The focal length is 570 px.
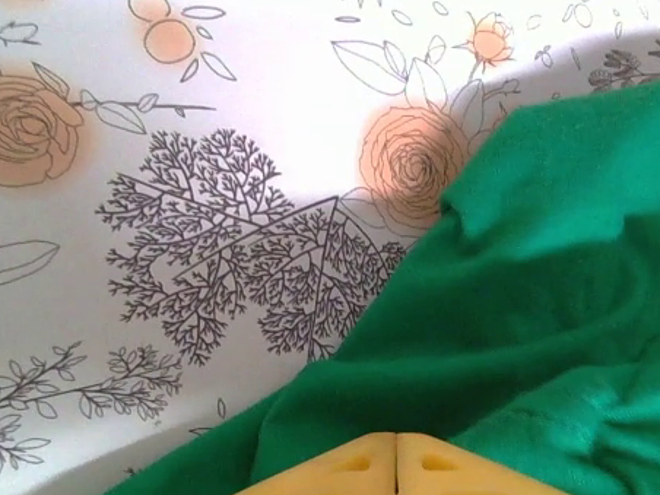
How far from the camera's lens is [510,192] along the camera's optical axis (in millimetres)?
156

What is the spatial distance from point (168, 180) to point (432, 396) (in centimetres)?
8.6

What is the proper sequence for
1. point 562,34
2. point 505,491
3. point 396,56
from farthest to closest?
1. point 562,34
2. point 396,56
3. point 505,491

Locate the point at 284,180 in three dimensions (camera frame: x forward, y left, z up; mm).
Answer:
(159, 12, 18)

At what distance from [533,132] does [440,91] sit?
3.5cm

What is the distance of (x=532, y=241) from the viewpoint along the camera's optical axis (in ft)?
0.488

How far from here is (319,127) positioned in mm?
164

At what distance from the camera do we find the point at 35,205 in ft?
0.450

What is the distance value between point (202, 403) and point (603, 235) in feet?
0.399

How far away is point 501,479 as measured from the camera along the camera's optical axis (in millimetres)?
72

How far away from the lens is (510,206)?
15.4 cm

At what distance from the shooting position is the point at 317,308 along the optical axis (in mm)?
159

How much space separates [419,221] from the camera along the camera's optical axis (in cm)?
17.3

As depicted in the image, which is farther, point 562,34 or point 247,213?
point 562,34

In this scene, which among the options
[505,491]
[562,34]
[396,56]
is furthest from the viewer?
[562,34]

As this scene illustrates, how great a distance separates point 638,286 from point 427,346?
0.237ft

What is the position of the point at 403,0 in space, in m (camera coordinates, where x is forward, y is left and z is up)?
(0.178, -0.023, 0.078)

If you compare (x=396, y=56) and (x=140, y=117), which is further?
(x=396, y=56)

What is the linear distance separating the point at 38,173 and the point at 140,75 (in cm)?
3.4

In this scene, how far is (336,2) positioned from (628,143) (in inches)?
3.81

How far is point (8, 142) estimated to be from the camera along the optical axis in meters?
0.136

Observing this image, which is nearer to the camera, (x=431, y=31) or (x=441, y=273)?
(x=441, y=273)

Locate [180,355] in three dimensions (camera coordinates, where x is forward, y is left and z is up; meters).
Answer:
(0.145, 0.037, -0.027)
